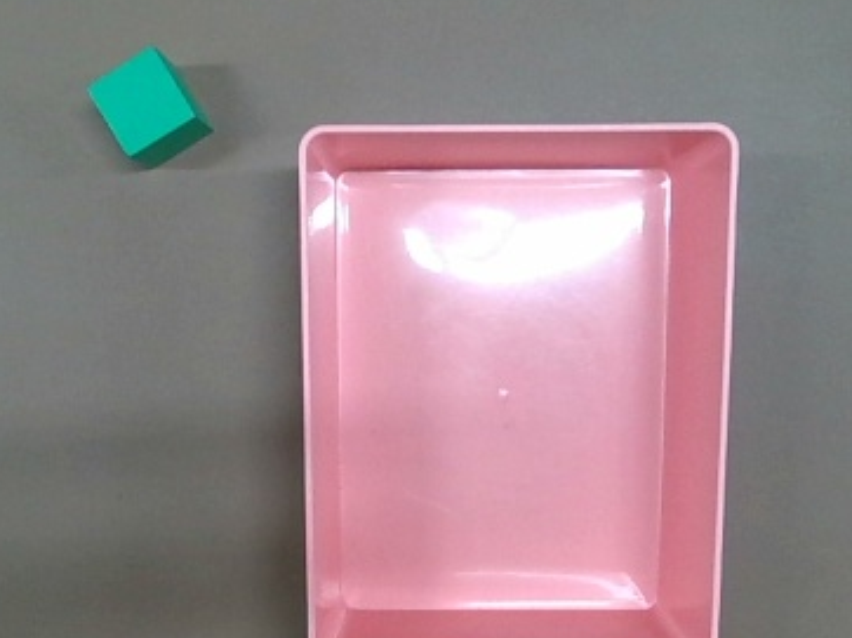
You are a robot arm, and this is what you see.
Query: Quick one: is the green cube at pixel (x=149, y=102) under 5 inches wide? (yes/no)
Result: yes
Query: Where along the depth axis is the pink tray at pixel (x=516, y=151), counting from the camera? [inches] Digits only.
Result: 21.4
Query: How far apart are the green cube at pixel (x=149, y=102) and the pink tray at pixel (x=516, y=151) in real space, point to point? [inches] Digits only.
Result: 8.8
